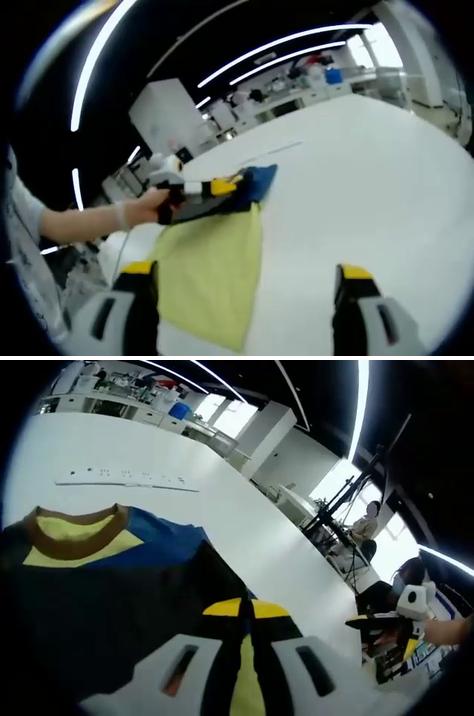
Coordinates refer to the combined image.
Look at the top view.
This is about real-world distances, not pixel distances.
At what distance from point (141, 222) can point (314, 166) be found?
0.39m

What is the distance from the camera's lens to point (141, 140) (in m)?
2.96

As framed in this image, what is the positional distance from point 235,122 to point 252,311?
8.534 ft

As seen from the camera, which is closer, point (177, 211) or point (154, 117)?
point (177, 211)

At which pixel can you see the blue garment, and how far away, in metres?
[261,180], 0.366 metres

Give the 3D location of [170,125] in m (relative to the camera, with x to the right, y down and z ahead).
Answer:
(-1.403, -1.252, 2.511)

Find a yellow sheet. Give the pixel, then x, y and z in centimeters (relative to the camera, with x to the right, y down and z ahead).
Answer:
(215, 267), at (-4.6, 12.1, 22.3)

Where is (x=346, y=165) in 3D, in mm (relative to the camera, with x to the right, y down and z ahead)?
(202, -51, 254)

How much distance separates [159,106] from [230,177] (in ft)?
9.47

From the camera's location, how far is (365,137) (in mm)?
282

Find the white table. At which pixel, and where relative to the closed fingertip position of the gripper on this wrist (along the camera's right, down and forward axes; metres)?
(370,192), offset (0.178, -0.052, 0.048)

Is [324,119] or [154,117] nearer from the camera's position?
[324,119]

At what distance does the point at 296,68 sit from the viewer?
4.21 metres

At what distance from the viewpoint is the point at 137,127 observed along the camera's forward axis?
2.66 meters

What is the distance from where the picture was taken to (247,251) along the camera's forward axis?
218 mm

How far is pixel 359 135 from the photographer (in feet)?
1.00

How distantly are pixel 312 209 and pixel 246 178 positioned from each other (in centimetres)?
22.4

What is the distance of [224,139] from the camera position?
3.38m

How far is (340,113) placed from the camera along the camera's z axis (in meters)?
0.50
